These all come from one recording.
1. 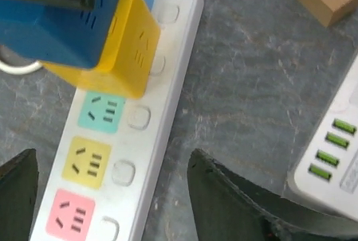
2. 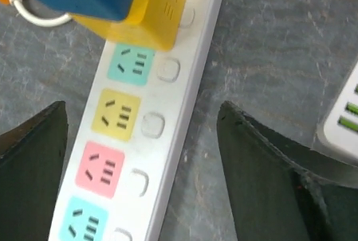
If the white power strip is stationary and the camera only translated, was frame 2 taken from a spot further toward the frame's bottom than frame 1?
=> yes
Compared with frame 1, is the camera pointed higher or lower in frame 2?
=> lower
